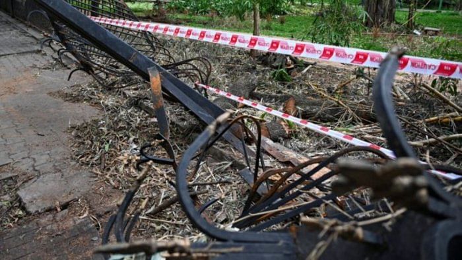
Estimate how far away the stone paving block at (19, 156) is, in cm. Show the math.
Opposite edges: (9, 155), (28, 155)
Physical size ≈ 15.4 cm
Apparent size = 28 - 9 = 19 px
Focal length ≈ 390 px
Depth = focal length · physical size / apparent size = 390 · 15.4 / 19 = 316.1 cm
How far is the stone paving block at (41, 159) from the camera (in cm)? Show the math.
Opposite edges: (31, 157), (49, 152)
Physical size ≈ 16.0 cm
Apparent size = √((49 - 31)² + (157 - 152)²) = 19 px
Depth = focal length · physical size / apparent size = 390 · 16.0 / 19 = 328.4 cm
